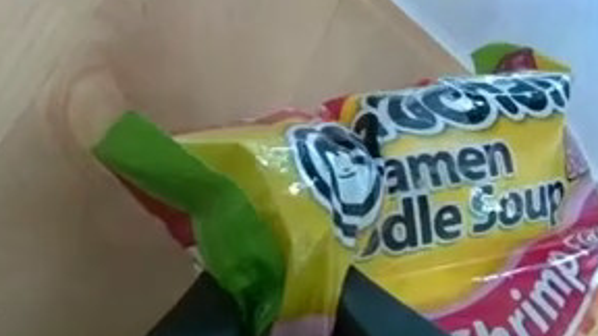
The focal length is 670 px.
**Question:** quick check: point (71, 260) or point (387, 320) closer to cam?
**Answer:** Point (387, 320).

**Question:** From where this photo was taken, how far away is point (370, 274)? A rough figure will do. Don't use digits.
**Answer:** Ten centimetres.

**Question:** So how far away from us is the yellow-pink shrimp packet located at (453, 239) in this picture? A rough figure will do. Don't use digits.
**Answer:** Eleven centimetres.

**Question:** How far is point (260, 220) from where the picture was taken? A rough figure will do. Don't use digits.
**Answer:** Eight centimetres.

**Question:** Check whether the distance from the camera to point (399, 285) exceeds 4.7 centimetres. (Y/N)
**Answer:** Y.

